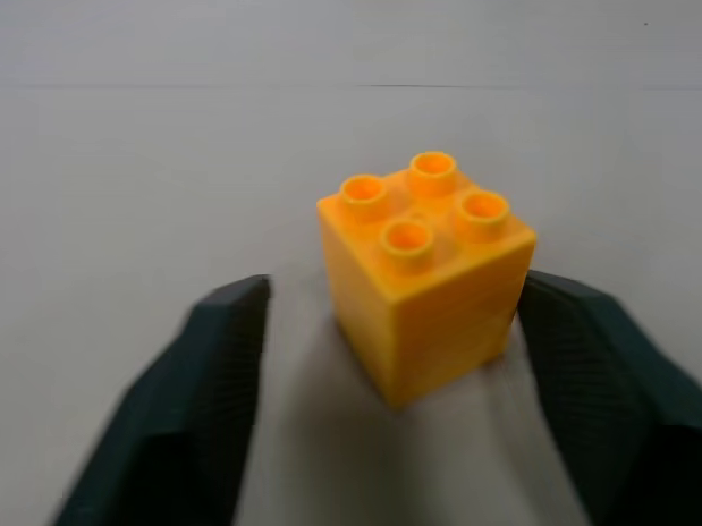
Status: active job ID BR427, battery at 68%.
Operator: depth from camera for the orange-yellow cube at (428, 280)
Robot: 7.5 cm
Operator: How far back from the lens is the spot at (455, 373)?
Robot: 9.8 cm
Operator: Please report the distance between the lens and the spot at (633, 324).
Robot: 6.8 cm
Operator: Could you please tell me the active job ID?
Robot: The job ID is BR427.
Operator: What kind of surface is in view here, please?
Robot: It is a plain, smooth, pale grey surface with a thin line running across it.
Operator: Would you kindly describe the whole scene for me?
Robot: A single orange-yellow toy block with four hollow round studs on top sits near the middle of the view. Two dark, blurry gripper fingers reach in from the lower left and lower right, on either side of it. The background is plain pale grey with a faint line near the top.
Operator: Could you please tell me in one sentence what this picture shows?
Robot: The picture shows an orange-yellow studded toy block between two dark gripper fingers, against a plain pale grey surface.
